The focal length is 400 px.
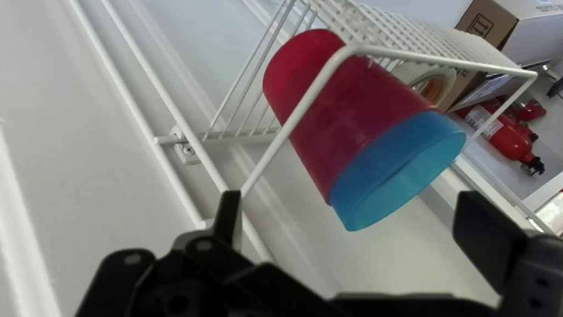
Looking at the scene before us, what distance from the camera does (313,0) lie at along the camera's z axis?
0.724 feet

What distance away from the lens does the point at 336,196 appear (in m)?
0.20

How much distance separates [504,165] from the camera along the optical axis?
1226 mm

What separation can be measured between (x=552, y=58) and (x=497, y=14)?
15.76 inches

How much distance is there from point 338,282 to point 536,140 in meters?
1.41

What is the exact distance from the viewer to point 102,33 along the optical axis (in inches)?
12.30

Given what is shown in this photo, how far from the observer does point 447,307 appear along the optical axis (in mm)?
93

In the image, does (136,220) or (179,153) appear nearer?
(136,220)

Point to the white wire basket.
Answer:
[447,61]

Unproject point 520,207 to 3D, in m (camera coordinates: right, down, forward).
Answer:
(0.231, 0.047, 0.391)

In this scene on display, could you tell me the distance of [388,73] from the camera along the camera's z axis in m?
0.22

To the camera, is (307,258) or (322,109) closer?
(322,109)

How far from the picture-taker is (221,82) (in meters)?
0.35

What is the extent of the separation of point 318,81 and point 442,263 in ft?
0.71

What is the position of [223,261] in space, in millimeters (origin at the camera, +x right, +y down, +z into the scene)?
(-16, 28, 108)

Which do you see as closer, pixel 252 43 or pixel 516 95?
pixel 516 95

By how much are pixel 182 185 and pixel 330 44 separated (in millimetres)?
118

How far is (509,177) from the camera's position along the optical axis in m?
1.18
